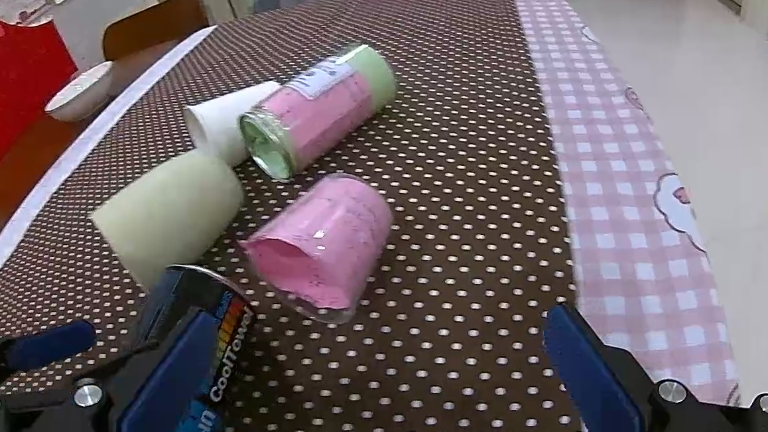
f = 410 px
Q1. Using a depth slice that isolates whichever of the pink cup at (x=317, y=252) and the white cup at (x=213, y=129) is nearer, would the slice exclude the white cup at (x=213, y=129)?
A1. yes

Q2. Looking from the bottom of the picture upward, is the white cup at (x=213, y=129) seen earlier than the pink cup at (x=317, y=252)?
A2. no

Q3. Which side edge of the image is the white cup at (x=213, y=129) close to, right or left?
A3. left

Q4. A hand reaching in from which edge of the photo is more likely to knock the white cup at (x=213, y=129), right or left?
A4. left

